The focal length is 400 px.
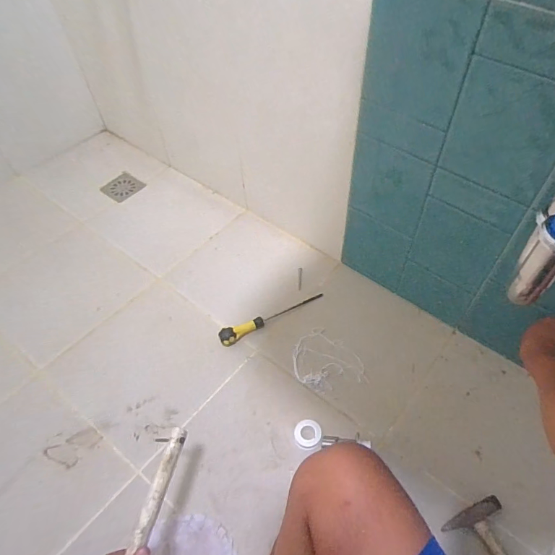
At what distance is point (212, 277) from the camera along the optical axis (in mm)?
981

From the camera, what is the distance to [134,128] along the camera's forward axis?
1.290m

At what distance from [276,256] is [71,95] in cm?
87.5

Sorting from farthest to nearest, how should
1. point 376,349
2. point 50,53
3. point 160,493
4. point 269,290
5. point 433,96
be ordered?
point 50,53 > point 269,290 > point 376,349 > point 433,96 > point 160,493

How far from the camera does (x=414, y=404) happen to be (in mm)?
745

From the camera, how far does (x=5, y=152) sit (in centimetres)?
115.2

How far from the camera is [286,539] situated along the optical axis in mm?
518

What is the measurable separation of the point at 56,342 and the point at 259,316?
0.471m

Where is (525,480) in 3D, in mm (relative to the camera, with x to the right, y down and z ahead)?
(435, 358, 647)

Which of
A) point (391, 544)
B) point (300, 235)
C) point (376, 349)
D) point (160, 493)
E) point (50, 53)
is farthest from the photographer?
point (50, 53)

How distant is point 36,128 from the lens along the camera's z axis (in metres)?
1.261

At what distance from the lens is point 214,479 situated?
0.683 meters

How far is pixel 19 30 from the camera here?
46.86 inches

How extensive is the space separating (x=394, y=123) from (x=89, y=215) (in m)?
0.936

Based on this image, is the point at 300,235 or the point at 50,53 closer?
the point at 300,235

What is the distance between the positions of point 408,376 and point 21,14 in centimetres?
134.7

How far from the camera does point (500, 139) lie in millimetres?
551

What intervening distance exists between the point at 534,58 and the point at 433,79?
12.7 centimetres

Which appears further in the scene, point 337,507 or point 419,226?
point 419,226

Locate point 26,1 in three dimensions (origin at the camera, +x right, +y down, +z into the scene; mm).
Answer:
(-651, -714, 1173)

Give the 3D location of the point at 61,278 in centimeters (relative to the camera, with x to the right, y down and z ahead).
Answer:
(-56.1, 0.8, 110.5)

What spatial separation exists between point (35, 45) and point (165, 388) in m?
1.051
